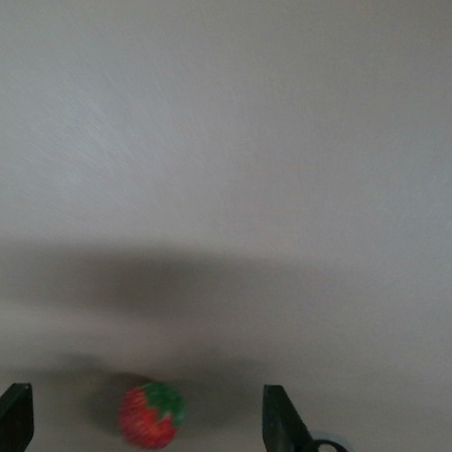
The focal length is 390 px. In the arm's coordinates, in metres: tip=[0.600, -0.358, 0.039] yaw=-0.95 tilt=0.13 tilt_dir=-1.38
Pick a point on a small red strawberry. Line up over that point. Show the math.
Small red strawberry: pixel (151, 415)
Spot straight below the gripper: (144, 348)
Error right in the image ~ 0.002 m
Error up in the image ~ -0.026 m
Image right, in the arm's axes = (cos(yaw), sin(yaw)) = (cos(-0.95), sin(-0.95)) = (0.582, -0.813)
Image up, in the arm's axes = (-sin(yaw), cos(yaw)) = (0.813, 0.582)
Move = error right * image right + error up * image up = 0.002 * (0.582, -0.813) + (-0.026) * (0.813, 0.582) = (-0.020, -0.017) m
New position = tip + move = (0.600, -0.358) + (-0.020, -0.017) = (0.580, -0.375) m
Distance to move = sqrt((-0.020)**2 + (-0.017)**2) = 0.026 m
Lined up before the move (within 0.02 m)? 0.026 >= 0.02, so no
